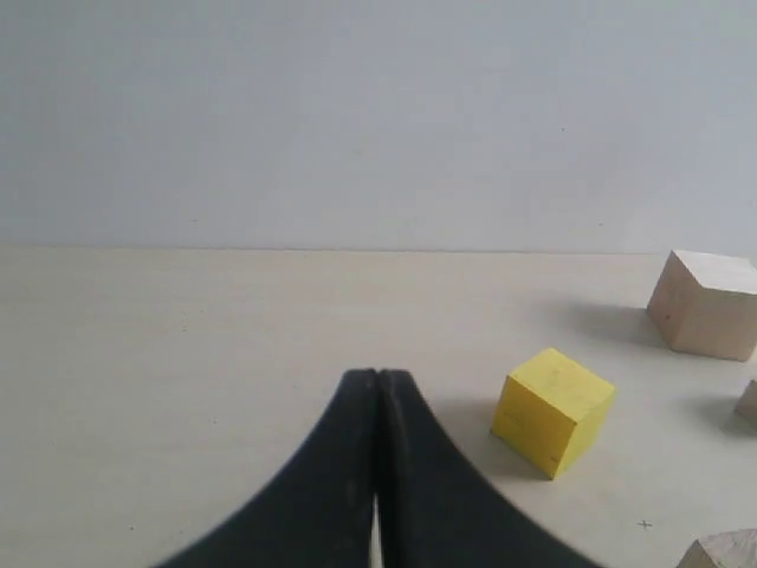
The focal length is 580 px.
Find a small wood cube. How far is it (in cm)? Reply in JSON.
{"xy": [703, 304], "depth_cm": 56.6}
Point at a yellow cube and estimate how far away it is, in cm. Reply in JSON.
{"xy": [552, 407], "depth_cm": 41.5}
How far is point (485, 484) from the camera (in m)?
0.077
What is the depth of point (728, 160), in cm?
73.5
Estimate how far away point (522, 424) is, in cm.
43.9
